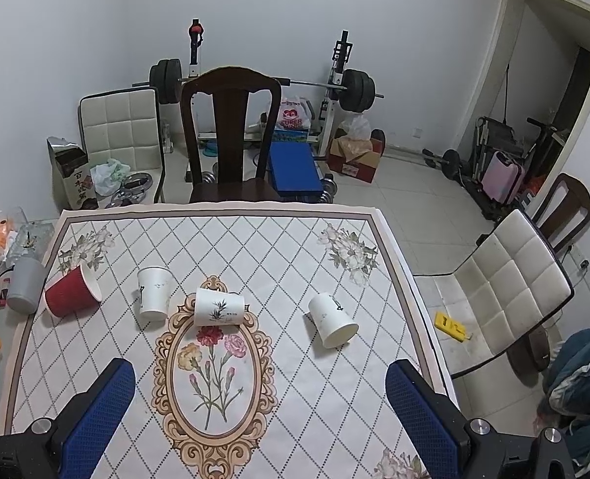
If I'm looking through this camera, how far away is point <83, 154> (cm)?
96.5 centimeters
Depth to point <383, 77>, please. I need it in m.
2.255 meters
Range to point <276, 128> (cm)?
207.2 centimeters
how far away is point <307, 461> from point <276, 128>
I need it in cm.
204.4 centimeters
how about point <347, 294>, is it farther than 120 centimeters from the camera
No
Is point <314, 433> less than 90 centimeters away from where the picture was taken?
Yes
